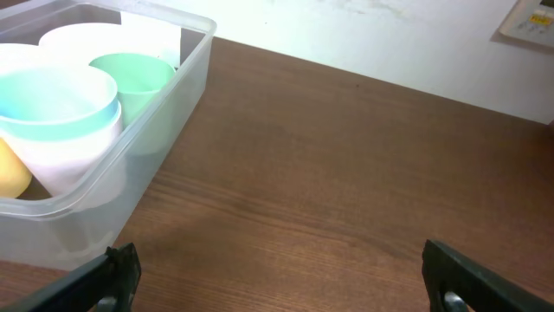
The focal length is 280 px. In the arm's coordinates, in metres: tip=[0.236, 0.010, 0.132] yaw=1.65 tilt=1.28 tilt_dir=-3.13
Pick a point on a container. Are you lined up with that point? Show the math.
Container: pixel (61, 229)
Where the gripper would land if it went straight down: below the image
Error right in the image ≈ -0.110 m
Error up in the image ≈ 0.043 m
Image right, in the arm's axes = (cos(yaw), sin(yaw)) = (cos(1.65), sin(1.65)) = (-0.079, 0.997)
Image up, in the arm's axes = (-sin(yaw), cos(yaw)) = (-0.997, -0.079)
Move = error right · image right + error up · image up = -0.110 · (-0.079, 0.997) + 0.043 · (-0.997, -0.079) = (-0.034, -0.113) m
New position = tip + move = (0.236, 0.010) + (-0.034, -0.113) = (0.202, -0.103) m
Distance to move = √((-0.034)² + (-0.113)²) = 0.118 m
Lined up (within 0.02 m)? 0.118 ≥ 0.02, so no
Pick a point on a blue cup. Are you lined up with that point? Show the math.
Blue cup: pixel (58, 99)
Where the gripper would land if it went straight down: below the image
Error right in the image ≈ -0.163 m
Error up in the image ≈ 0.146 m
Image right, in the arm's axes = (cos(yaw), sin(yaw)) = (cos(1.65), sin(1.65)) = (-0.079, 0.997)
Image up, in the arm's axes = (-sin(yaw), cos(yaw)) = (-0.997, -0.079)
Move = error right · image right + error up · image up = -0.163 · (-0.079, 0.997) + 0.146 · (-0.997, -0.079) = (-0.133, -0.174) m
New position = tip + move = (0.236, 0.010) + (-0.133, -0.174) = (0.103, -0.164) m
Distance to move = √((-0.133)² + (-0.174)²) = 0.219 m
Lined up (within 0.02 m)? 0.219 ≥ 0.02, so no
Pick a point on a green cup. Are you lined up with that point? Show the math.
Green cup: pixel (141, 73)
Where the gripper would land if it went straight down: below the image
Error right in the image ≈ -0.126 m
Error up in the image ≈ 0.221 m
Image right, in the arm's axes = (cos(yaw), sin(yaw)) = (cos(1.65), sin(1.65)) = (-0.079, 0.997)
Image up, in the arm's axes = (-sin(yaw), cos(yaw)) = (-0.997, -0.079)
Move = error right · image right + error up · image up = -0.126 · (-0.079, 0.997) + 0.221 · (-0.997, -0.079) = (-0.210, -0.143) m
New position = tip + move = (0.236, 0.010) + (-0.210, -0.143) = (0.026, -0.133) m
Distance to move = √((-0.210)² + (-0.143)²) = 0.254 m
Lined up (within 0.02 m)? 0.254 ≥ 0.02, so no
